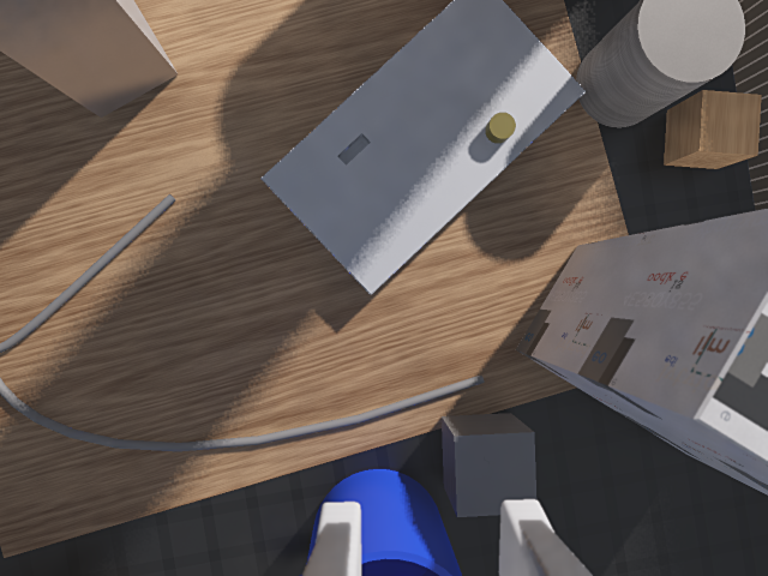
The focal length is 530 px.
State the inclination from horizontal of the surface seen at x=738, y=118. roughly 0 deg
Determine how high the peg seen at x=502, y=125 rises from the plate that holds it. roughly 0.3 in
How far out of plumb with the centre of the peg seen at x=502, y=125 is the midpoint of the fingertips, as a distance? roughly 5.6 in
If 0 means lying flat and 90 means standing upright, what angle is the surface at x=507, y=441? roughly 0 deg
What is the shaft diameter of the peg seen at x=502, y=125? roughly 0.5 in
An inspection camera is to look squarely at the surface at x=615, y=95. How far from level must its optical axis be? roughly 0 deg
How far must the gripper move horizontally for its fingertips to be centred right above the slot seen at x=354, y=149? roughly 4.8 in
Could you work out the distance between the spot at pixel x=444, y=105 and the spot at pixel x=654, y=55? roughly 3.7 in
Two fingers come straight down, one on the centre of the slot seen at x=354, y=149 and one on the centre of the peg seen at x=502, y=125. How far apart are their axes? roughly 2.9 in
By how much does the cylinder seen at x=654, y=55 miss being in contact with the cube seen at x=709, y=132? roughly 0.3 in
